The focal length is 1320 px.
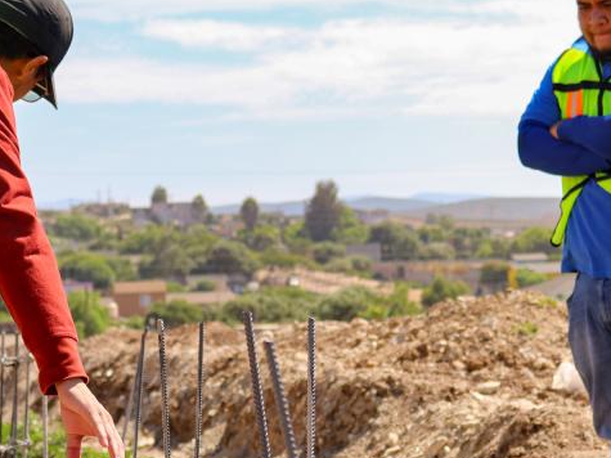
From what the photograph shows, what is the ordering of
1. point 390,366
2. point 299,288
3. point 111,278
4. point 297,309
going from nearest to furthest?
point 390,366 < point 297,309 < point 299,288 < point 111,278

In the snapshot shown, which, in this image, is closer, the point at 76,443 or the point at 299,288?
the point at 76,443

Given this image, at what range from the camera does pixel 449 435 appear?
801 cm

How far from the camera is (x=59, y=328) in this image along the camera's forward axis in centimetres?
247

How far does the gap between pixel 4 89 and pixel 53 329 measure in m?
0.51

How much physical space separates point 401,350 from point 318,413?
1.53 meters

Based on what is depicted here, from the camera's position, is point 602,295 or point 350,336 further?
point 350,336

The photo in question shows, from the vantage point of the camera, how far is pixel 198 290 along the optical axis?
232ft

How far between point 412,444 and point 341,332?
14.9 feet

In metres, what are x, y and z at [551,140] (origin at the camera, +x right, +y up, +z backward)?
(0.79, 0.28, -4.22)

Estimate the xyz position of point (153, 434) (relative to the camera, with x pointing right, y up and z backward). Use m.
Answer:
(-1.32, -1.79, -11.60)

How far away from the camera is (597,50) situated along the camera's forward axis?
4.26 m

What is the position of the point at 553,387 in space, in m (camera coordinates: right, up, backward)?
(1.67, -1.07, -8.77)

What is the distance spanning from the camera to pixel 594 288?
13.5 ft

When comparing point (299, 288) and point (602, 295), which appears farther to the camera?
point (299, 288)

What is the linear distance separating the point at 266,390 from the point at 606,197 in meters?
6.82

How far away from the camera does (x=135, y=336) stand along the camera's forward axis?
16.8m

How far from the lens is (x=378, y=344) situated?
38.7 feet

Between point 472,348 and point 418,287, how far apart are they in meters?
57.2

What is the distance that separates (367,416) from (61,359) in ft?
22.4

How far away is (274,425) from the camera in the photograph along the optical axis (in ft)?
32.9

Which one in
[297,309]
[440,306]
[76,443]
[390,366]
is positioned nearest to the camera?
[76,443]

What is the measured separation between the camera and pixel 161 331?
518 centimetres
